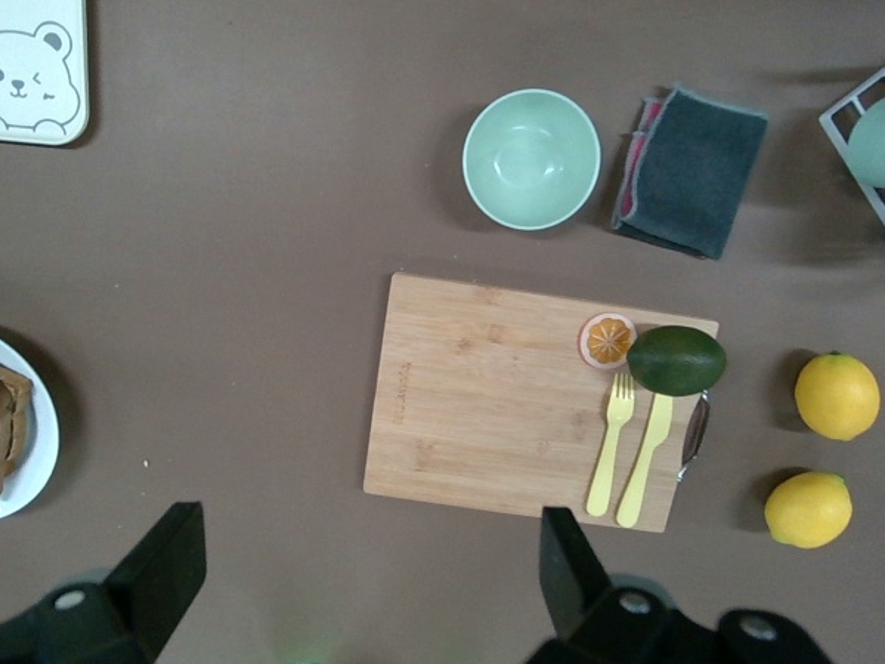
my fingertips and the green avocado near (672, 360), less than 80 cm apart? Yes
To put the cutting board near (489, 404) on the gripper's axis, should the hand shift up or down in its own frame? Down
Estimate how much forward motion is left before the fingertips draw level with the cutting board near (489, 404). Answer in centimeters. 41.1 cm
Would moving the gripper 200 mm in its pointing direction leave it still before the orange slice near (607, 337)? Yes
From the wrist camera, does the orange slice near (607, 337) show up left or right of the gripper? Right
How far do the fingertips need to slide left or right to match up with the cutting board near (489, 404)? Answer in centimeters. Right 9.0 cm
